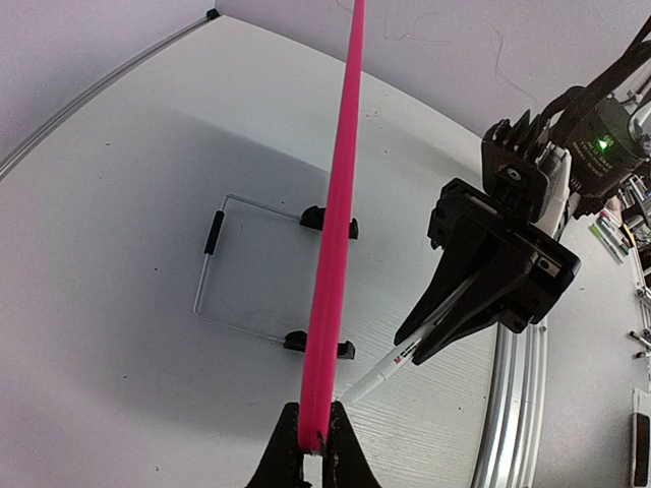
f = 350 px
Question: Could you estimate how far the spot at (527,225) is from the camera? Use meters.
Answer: 0.181

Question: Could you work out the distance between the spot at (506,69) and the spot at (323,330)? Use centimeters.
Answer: 75.0

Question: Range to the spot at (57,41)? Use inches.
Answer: 14.0

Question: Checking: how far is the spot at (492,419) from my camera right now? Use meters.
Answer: 0.356

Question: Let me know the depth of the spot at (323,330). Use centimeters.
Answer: 7.2

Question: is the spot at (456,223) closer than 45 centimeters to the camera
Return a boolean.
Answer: true

